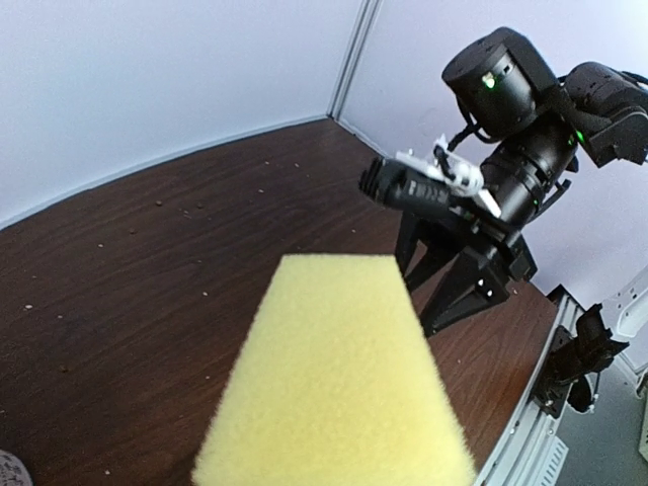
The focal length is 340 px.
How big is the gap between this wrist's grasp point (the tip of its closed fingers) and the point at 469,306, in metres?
0.17

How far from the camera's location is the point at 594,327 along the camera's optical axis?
1.298 feet

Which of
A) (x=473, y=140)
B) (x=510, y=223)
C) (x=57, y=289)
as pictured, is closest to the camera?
(x=510, y=223)

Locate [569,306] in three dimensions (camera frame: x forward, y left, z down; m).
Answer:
(0.610, -0.511, 0.115)

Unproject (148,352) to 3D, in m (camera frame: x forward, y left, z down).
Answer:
(0.346, 0.215, 0.116)

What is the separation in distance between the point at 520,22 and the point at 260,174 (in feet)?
1.90

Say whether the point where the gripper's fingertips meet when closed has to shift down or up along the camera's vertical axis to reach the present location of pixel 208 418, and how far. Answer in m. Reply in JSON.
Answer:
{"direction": "down", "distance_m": 0.125}

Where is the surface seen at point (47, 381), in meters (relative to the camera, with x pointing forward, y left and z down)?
(0.277, 0.328, 0.147)

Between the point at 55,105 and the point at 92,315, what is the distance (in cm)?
31.6

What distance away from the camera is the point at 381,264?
0.285 ft

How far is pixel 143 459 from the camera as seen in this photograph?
0.27 metres

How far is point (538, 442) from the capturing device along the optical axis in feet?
1.27

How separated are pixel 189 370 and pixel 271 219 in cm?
27.2

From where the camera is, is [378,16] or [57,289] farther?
[378,16]

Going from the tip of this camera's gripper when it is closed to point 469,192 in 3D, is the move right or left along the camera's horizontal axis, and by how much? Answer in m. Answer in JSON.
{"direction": "right", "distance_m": 0.080}

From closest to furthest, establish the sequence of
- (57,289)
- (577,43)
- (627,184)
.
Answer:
(57,289)
(577,43)
(627,184)

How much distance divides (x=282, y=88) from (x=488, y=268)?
2.111 ft

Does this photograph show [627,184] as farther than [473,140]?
No

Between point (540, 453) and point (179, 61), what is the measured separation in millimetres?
836

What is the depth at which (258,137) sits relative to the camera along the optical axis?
68.2cm

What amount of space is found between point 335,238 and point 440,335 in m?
0.22

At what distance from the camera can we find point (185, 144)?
60.0cm

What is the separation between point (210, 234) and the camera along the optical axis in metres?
0.48

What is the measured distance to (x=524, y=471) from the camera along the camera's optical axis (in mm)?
355

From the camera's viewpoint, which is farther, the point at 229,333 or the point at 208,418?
the point at 229,333

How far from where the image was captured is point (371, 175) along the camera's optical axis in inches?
7.52

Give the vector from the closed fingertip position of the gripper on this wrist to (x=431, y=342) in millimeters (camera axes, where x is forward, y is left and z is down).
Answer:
(370, -140, 75)
